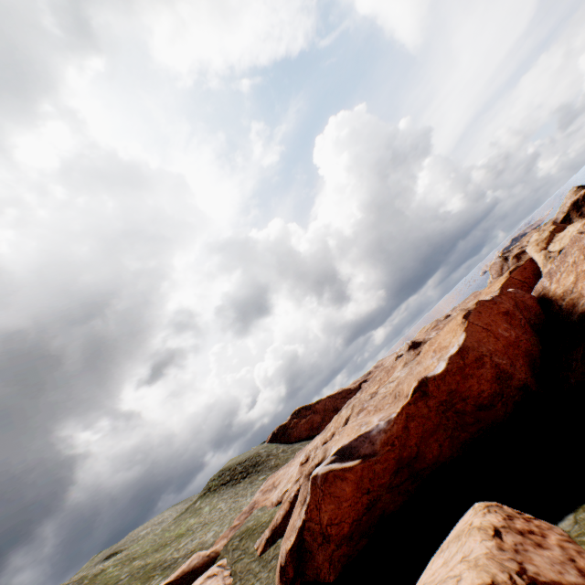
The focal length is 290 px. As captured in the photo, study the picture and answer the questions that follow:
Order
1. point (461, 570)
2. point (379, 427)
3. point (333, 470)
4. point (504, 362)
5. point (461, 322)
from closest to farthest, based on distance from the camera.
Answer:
point (461, 570)
point (333, 470)
point (379, 427)
point (504, 362)
point (461, 322)

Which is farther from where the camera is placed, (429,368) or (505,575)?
(429,368)

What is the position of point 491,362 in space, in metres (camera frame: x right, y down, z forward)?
(16.74, 5.89, 24.62)

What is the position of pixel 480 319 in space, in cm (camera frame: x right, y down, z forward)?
(1778, 255, 2769)

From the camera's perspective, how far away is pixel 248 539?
94.7 feet

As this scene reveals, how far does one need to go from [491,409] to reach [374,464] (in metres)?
11.4

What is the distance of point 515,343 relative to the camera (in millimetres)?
27688

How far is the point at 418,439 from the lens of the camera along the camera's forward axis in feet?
73.7

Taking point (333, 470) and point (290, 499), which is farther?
point (290, 499)

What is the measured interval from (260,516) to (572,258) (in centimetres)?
4699

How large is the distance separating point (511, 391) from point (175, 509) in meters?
86.7

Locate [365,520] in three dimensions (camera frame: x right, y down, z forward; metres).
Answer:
(5.08, 15.93, 20.44)

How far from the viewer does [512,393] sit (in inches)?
986

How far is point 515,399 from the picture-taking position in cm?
2520

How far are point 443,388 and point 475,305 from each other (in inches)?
433

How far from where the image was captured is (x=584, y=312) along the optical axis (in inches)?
1139

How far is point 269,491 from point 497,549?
3461cm

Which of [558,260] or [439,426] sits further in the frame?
[558,260]

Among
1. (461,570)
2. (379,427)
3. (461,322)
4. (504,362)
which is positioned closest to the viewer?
(461,570)

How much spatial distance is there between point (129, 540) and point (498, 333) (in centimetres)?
8782

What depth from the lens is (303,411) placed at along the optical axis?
6775 cm

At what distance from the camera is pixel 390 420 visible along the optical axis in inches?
874

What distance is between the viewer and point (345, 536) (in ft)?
64.8
